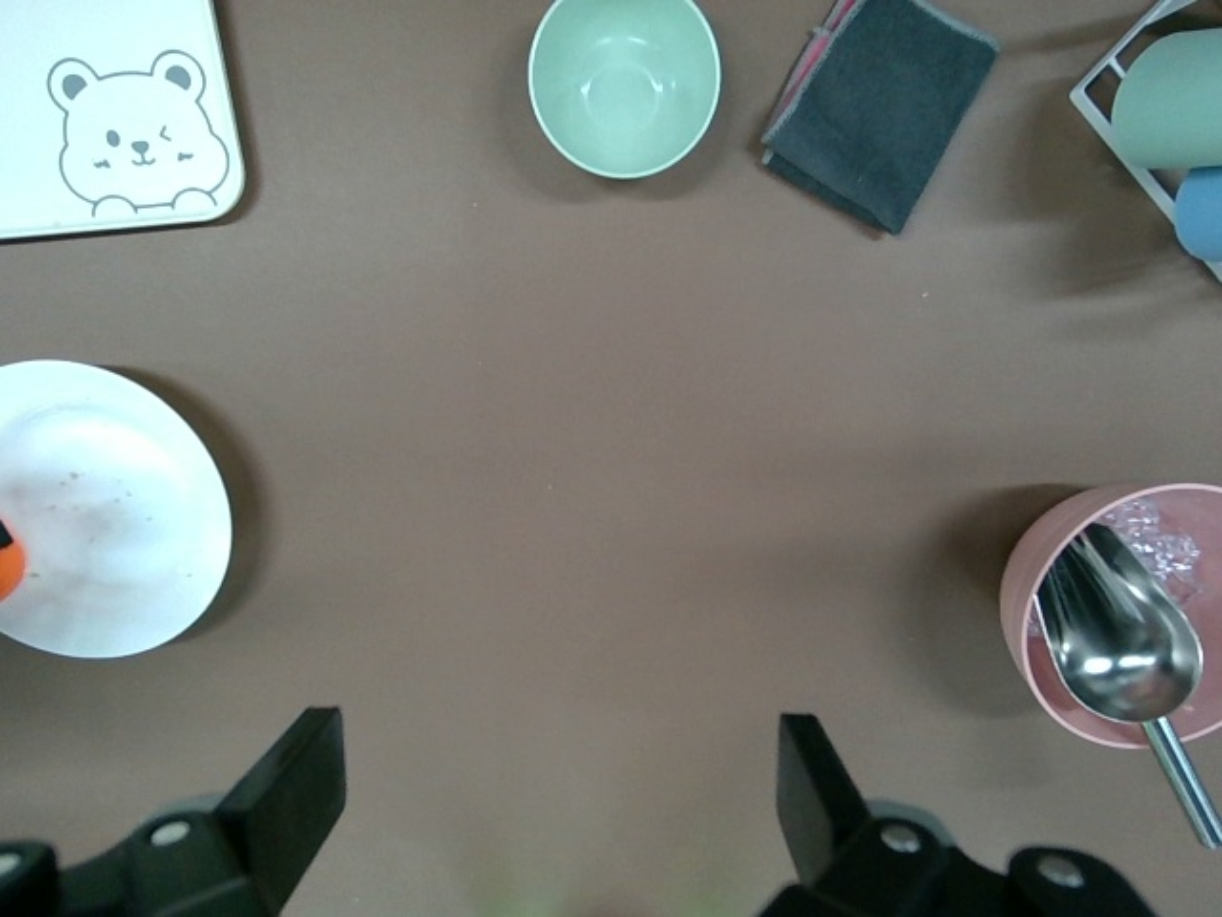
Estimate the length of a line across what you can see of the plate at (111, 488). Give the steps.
Physical size ≈ 21.4 cm
Edge pixels: (116, 375), (116, 656)
Size in the image = 656 - 375 = 281 px
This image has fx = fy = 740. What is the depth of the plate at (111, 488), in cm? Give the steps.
Distance = focal length · physical size / size in the image = 740 · 21.4 / 281 = 56.4 cm
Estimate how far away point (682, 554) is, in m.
0.585
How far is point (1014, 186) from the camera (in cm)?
52.9
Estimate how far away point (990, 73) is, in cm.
51.2
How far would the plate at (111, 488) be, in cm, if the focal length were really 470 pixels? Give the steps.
Distance = focal length · physical size / size in the image = 470 · 21.4 / 281 = 35.8 cm
